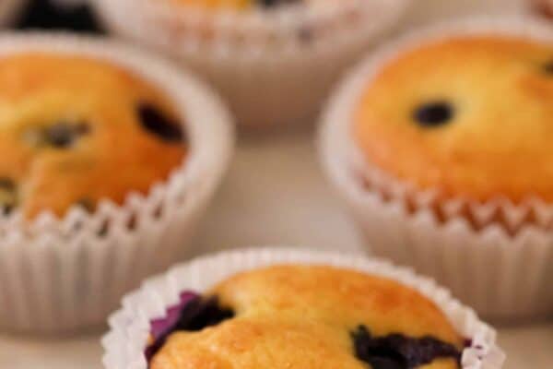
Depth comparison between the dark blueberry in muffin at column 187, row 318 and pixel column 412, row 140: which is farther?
pixel column 412, row 140
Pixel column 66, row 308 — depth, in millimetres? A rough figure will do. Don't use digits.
three hundred fifteen millimetres
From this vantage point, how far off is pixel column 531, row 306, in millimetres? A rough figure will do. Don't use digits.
three hundred twenty-one millimetres
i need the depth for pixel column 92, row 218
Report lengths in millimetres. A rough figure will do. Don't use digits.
three hundred ten millimetres
